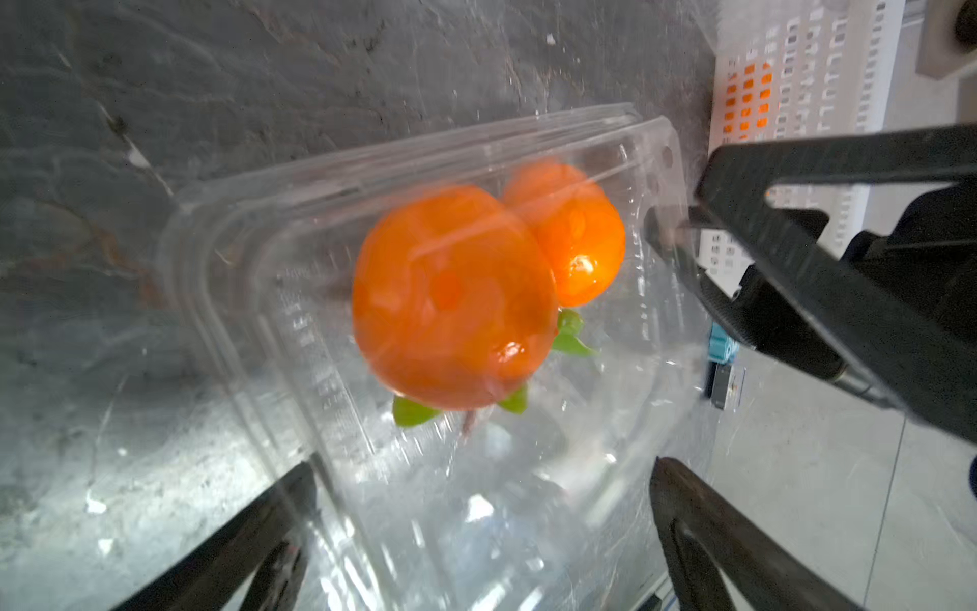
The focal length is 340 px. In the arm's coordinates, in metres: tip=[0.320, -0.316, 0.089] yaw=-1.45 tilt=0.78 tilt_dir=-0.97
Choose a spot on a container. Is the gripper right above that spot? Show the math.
Container: pixel (493, 516)
Going straight down, the gripper lands at: (377, 398)
Gap right in the image ≈ 0.071 m
Gap up in the image ≈ -0.093 m
Image right, in the arm's axes = (cos(yaw), sin(yaw)) = (cos(-1.45), sin(-1.45)) = (0.121, -0.993)
Image up, in the arm's axes = (-sin(yaw), cos(yaw)) = (0.993, 0.121)
Move = gap right * image right + gap up * image up = 0.071 * (0.121, -0.993) + (-0.093) * (0.993, 0.121) = (-0.084, -0.082) m
Target = tip + move = (0.320, -0.316) + (-0.084, -0.082) = (0.236, -0.398) m
Length of the move = sqrt((-0.084)^2 + (-0.082)^2) = 0.117 m
Lined up (within 0.02 m)? 0.117 >= 0.02, so no
